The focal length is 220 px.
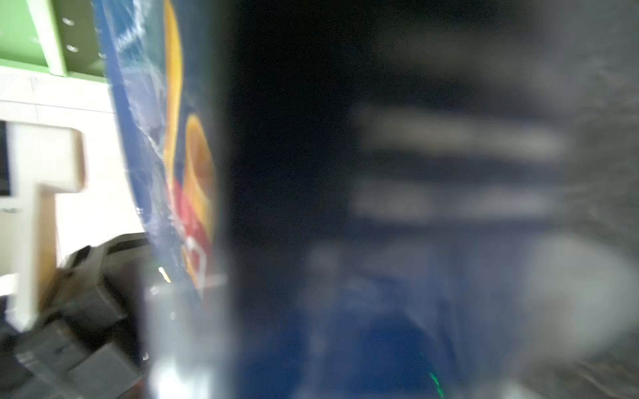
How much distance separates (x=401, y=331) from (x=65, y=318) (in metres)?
0.138

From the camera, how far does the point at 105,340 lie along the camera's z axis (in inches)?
3.95

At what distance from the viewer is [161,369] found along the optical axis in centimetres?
11.9

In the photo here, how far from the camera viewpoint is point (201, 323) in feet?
0.247

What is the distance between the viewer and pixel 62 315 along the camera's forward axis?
3.90 inches

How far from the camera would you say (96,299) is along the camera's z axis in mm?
104

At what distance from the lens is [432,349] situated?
69mm

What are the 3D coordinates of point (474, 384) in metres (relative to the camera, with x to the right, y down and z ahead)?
(0.045, 0.046, 0.060)

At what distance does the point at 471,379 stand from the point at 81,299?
153 millimetres

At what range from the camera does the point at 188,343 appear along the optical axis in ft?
0.257

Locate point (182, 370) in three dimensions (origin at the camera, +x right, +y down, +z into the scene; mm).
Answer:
(-36, 46, 65)

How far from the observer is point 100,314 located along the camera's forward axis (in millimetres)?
103
